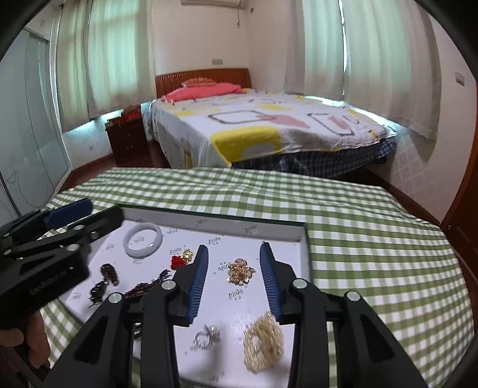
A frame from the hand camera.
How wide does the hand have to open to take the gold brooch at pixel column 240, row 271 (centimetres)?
3.3 centimetres

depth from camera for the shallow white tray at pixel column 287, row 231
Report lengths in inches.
9.7 inches

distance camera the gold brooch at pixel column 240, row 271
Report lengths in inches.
8.6 inches

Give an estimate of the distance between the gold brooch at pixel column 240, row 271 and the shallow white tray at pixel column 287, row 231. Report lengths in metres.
0.084 metres

